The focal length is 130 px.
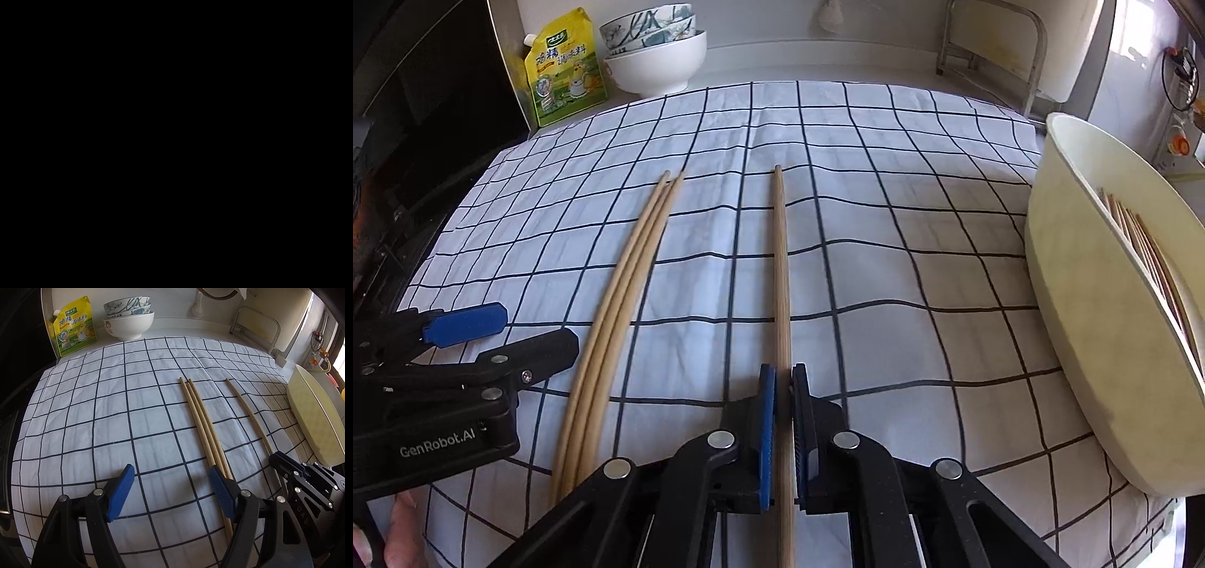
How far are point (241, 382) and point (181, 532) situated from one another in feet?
0.839

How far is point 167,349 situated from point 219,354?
126 mm

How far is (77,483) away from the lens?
0.106 meters

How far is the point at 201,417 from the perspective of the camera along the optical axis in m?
0.158

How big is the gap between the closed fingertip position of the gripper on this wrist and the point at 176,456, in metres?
0.012

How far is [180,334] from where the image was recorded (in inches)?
12.65

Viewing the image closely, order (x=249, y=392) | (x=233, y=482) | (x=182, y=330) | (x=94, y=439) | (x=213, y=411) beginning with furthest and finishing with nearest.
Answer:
(x=182, y=330)
(x=249, y=392)
(x=213, y=411)
(x=94, y=439)
(x=233, y=482)

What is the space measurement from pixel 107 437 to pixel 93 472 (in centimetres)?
4.3

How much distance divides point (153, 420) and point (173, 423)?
23 mm

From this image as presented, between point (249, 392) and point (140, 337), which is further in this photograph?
point (140, 337)

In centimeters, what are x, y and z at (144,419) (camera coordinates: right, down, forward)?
(-3.3, -1.5, 15.2)

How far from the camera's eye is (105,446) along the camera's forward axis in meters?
0.131

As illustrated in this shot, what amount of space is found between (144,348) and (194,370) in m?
0.120

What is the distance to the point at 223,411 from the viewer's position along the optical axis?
168mm

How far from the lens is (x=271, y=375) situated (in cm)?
26.3

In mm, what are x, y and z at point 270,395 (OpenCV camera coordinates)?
(210, -80, 215)

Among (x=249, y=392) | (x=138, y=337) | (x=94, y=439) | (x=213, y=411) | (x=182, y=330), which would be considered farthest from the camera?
(x=182, y=330)

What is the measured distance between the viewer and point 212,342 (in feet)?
0.868

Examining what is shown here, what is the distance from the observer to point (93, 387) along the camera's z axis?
0.174 meters

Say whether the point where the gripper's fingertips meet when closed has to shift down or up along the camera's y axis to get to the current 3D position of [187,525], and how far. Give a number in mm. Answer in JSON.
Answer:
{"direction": "down", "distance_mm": 51}

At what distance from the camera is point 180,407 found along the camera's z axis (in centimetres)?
16.6

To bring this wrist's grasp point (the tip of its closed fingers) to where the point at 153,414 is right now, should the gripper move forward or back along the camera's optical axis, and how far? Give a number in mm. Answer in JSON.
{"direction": "forward", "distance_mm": 26}

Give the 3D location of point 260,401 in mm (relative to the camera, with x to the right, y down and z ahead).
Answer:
(158, -56, 194)

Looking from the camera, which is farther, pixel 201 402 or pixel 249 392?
pixel 249 392

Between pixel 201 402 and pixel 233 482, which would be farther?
pixel 201 402

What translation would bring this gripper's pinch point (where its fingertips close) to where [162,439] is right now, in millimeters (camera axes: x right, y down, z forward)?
(-10, -28, 12)

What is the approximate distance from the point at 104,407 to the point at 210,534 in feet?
0.632
